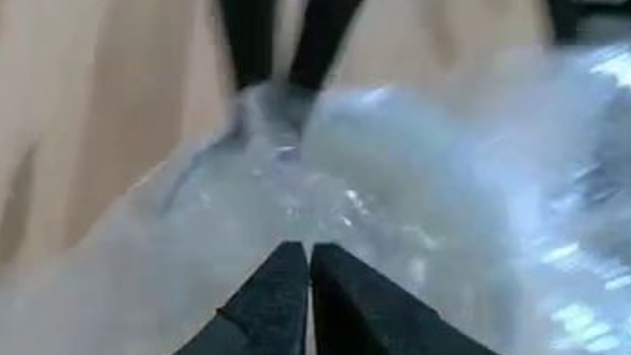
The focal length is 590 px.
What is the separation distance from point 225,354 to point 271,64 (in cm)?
8.7

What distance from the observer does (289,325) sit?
0.073m

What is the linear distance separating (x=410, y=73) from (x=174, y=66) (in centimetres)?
12.2

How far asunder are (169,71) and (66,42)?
0.179 ft

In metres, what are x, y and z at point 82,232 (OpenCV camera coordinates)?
(-0.100, 0.024, 0.243)

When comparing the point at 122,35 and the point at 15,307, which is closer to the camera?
the point at 15,307

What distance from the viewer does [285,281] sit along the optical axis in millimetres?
87

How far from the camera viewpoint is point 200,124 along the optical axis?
0.277m

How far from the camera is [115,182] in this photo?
256 mm

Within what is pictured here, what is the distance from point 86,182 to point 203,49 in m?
0.092

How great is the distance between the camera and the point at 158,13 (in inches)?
11.85

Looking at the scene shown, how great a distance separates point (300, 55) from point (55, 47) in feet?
0.635

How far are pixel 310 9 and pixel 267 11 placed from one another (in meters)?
0.010

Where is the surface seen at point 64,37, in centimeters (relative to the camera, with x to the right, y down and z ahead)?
(-12.7, -7.1, 28.3)

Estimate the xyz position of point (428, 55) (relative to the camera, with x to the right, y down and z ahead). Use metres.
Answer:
(0.059, -0.066, 0.322)

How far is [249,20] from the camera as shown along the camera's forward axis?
134 millimetres

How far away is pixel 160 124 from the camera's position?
273 mm

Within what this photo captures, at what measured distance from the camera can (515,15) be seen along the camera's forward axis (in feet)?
1.139

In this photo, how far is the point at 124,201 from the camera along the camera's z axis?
0.828 feet
